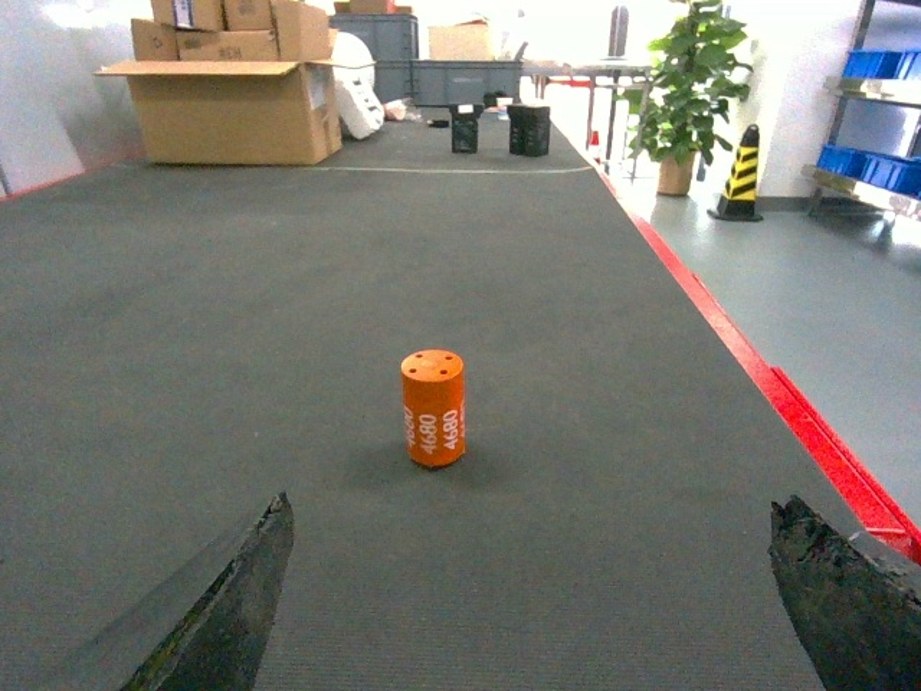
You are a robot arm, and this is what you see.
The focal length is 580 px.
Estimate the straight-line distance from the gripper tips to the orange cap seen at 433,408. -> about 30.4 centimeters
